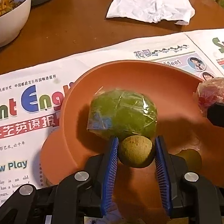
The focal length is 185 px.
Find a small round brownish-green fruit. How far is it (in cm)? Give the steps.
Pixel: (136, 151)
Endpoints: (136, 135), (136, 168)
Size in pixels = 168 − 135 = 33 px
Physical size ≈ 2.1 cm
Depth = focal length × physical size ÷ size in pixels = 185 × 2.1 ÷ 33 = 11.8 cm
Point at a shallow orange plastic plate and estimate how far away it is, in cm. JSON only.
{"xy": [165, 83], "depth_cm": 18.5}
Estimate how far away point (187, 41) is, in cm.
26.0
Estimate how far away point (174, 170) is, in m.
0.085
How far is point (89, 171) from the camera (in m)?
0.085
